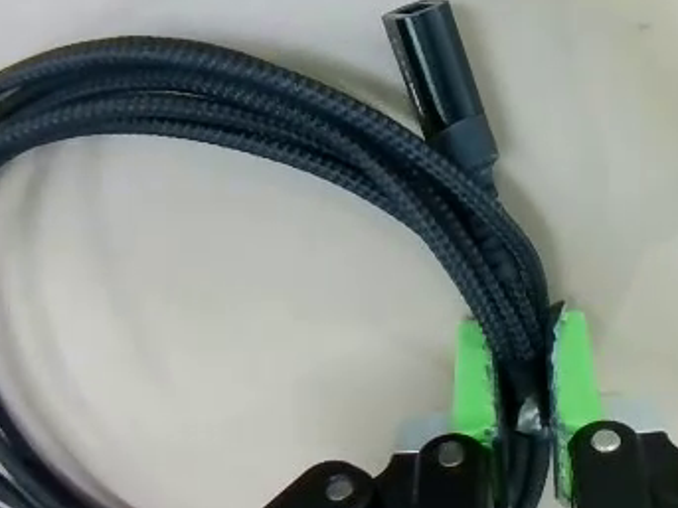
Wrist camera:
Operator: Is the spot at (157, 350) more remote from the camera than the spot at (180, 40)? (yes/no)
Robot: yes
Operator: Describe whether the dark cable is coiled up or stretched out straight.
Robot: The cable is coiled up in loops.
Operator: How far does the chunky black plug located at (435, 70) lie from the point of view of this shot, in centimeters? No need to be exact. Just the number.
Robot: 13
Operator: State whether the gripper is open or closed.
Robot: Closed on the cable
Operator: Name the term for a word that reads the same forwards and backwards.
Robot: A palindrome
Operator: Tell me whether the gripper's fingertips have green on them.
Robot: Yes, the fingertips have bright green parts.
